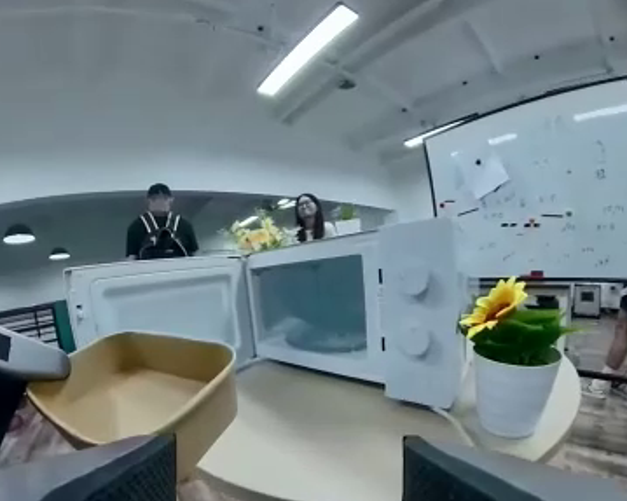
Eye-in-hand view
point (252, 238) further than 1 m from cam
No
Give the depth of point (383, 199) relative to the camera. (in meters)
5.75
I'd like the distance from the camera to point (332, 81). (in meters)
3.45
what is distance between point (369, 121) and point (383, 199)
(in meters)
1.76
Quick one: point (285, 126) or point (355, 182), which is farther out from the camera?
point (355, 182)
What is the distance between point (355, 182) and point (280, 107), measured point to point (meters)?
2.01
